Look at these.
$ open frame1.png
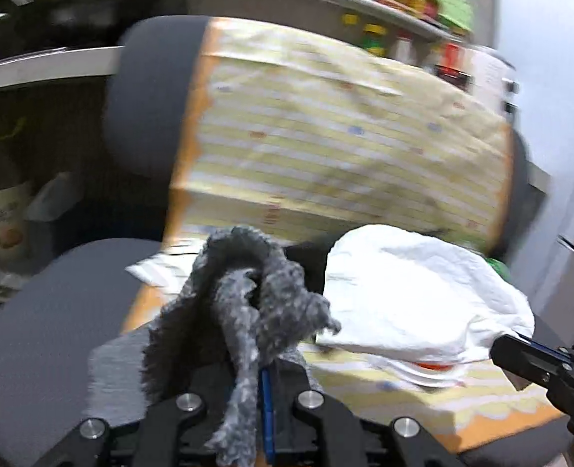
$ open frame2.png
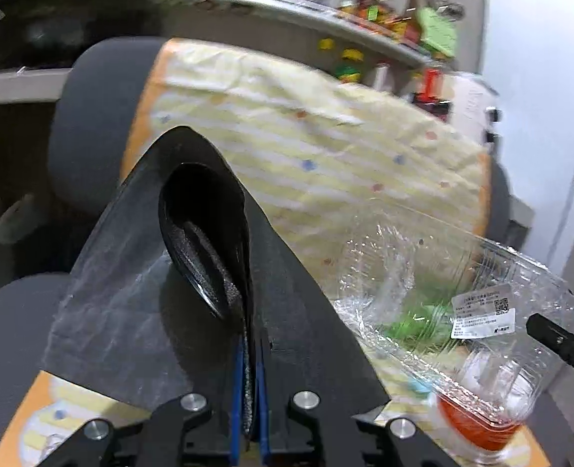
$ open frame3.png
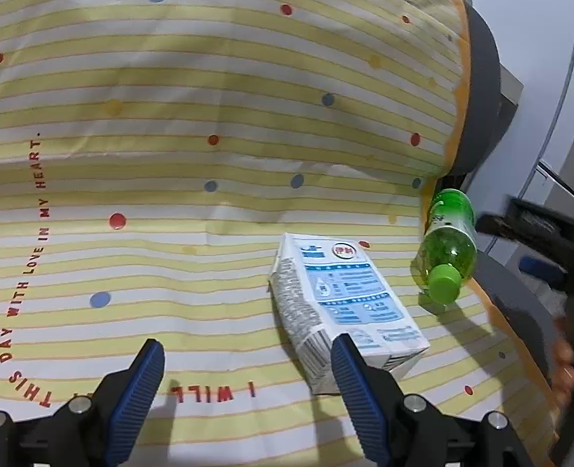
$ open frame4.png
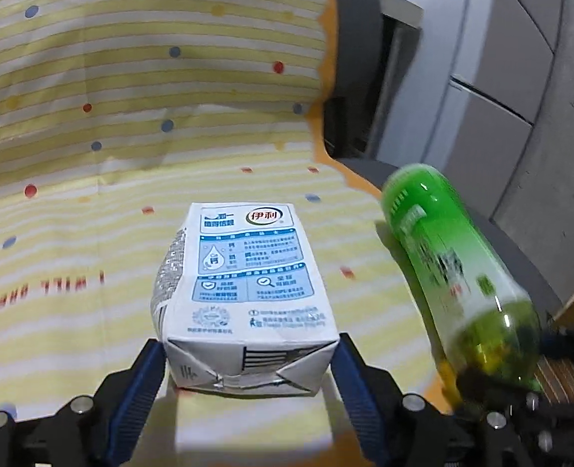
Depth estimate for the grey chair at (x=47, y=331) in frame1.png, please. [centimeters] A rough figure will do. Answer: 20
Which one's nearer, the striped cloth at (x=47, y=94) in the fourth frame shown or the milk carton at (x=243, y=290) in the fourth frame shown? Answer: milk carton
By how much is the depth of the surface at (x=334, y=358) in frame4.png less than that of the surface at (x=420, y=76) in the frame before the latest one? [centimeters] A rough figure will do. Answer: 17
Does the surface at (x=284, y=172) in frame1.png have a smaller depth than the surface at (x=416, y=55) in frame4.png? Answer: Yes
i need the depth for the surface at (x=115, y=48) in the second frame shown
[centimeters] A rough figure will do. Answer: 34
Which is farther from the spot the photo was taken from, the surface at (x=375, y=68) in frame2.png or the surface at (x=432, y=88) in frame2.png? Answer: surface at (x=375, y=68) in frame2.png
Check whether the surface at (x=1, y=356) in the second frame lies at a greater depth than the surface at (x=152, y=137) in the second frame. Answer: No
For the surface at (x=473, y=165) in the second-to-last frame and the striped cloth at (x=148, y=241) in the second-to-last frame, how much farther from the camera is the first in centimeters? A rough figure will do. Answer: 14
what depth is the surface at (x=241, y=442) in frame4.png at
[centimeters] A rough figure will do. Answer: 11
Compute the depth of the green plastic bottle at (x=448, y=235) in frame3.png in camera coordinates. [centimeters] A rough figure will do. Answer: 26
